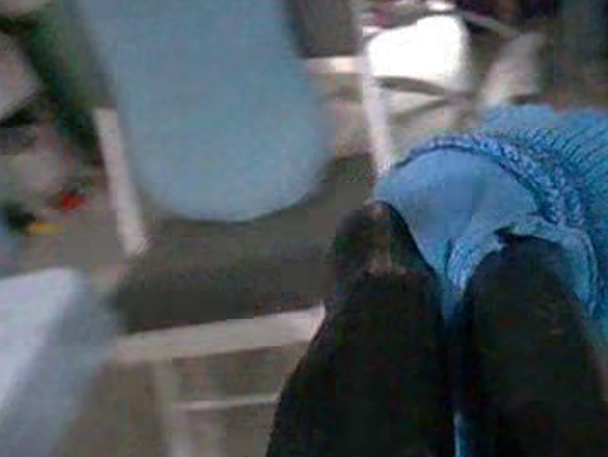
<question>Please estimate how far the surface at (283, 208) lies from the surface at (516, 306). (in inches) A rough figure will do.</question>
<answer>34 inches</answer>
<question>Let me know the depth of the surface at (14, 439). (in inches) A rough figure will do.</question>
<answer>14 inches</answer>
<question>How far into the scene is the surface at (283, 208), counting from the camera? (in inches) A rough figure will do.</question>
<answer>37 inches</answer>
